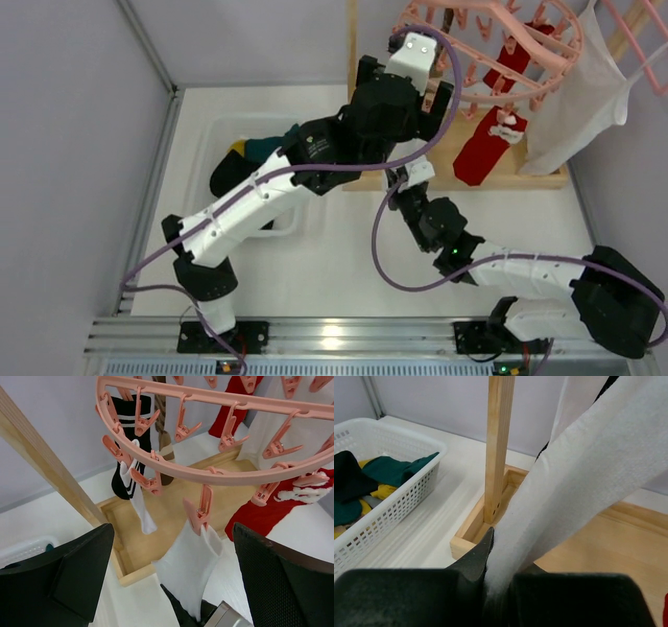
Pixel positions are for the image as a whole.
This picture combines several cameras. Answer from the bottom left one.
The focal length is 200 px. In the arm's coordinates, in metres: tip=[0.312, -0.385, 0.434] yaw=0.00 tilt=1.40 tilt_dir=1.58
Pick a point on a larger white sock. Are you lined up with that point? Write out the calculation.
Larger white sock: pixel (185, 569)
Spot straight below the gripper: (177, 571)
Error right in the image ~ 0.012 m
Error up in the image ~ 0.000 m
Image right, in the arm's axes = (cos(yaw), sin(yaw)) = (cos(0.00), sin(0.00)) = (1.000, 0.000)
Image up, in the arm's axes = (-sin(yaw), cos(yaw)) = (0.000, 1.000)
Move = error right * image right + error up * image up = 0.012 * (1.000, 0.000) + 0.000 * (0.000, 1.000) = (0.012, 0.000) m
Target = tip + move = (0.312, -0.385) + (0.012, 0.000) = (0.324, -0.385) m
Length of the move = sqrt(0.012**2 + 0.000**2) = 0.012 m
Lined up (within 0.02 m)? 0.012 < 0.02, so yes
